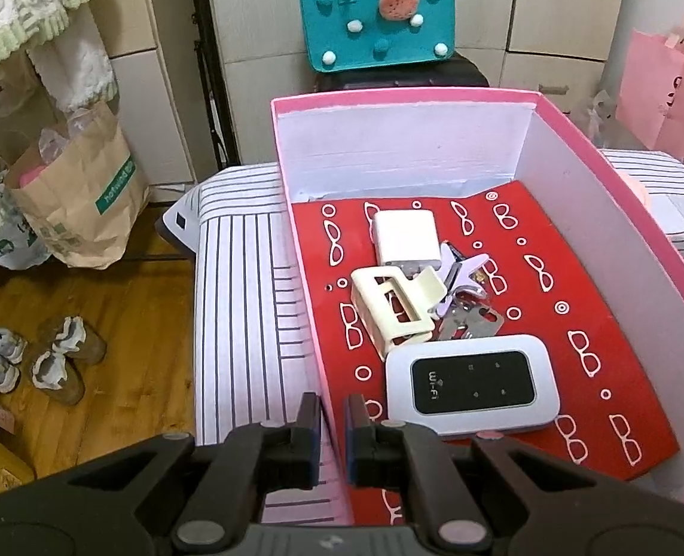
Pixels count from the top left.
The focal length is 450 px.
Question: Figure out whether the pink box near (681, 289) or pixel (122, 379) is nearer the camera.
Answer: The pink box near (681, 289) is closest.

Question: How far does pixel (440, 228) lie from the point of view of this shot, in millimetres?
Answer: That's 333mm.

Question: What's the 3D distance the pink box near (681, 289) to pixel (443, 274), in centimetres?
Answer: 15.9cm or so.

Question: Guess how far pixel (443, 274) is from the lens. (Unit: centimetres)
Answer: Close to 29.9cm.

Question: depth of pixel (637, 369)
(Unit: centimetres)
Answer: The depth is 23.2cm.

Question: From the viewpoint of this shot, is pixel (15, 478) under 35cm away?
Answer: no

